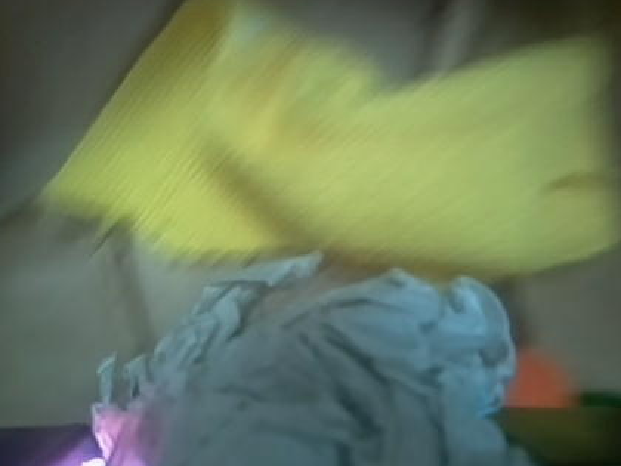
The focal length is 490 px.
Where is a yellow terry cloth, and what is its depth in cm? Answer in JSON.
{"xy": [250, 138], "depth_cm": 11.7}
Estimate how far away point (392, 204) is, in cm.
11.1
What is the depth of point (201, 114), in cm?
11.8
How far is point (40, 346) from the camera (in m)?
0.142
